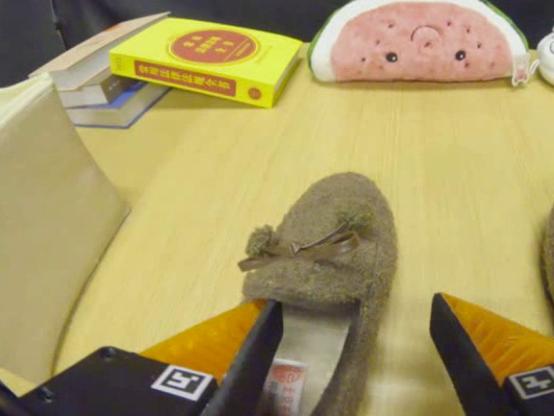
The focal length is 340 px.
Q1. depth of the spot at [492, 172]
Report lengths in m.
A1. I'd say 0.254 m.

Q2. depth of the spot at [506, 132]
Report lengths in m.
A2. I'd say 0.284 m.

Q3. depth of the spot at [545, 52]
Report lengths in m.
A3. I'd say 0.309 m.

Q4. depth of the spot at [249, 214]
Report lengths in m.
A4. I'd say 0.287 m.

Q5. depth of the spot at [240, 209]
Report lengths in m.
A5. I'd say 0.295 m.

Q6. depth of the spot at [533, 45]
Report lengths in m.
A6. I'd say 0.504 m.

